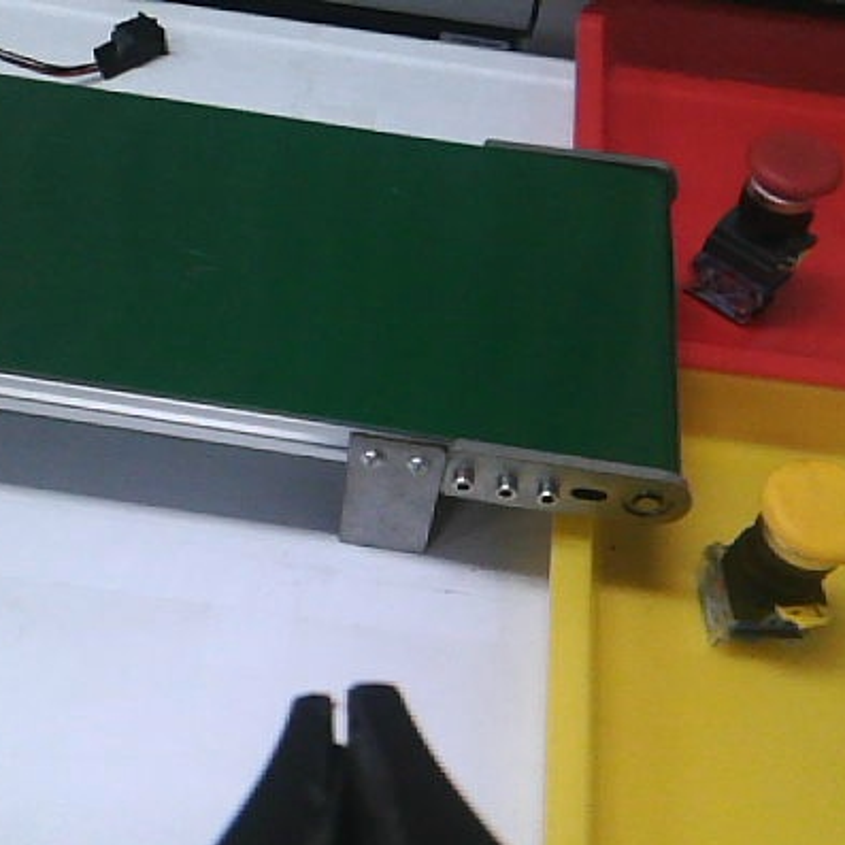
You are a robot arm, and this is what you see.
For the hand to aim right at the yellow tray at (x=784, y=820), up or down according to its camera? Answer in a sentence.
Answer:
I'd say down.
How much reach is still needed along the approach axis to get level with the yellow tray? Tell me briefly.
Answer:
Close to 19.2 cm.
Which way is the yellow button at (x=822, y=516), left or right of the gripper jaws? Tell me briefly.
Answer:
Right, that's it.
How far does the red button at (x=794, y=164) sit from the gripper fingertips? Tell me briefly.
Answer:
About 38.4 cm from the red button at (x=794, y=164).
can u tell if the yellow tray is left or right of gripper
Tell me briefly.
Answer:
Right, I think.
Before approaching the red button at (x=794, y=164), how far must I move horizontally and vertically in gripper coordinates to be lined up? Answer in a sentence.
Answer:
To center the red button at (x=794, y=164) on the tool axis, the gripper moves 17.6 cm to the right and 4.3 cm up.
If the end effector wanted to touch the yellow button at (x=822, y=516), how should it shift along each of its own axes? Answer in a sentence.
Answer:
The gripper should go 14.7 cm to the right, 5.3 cm down and 20.8 cm forward.
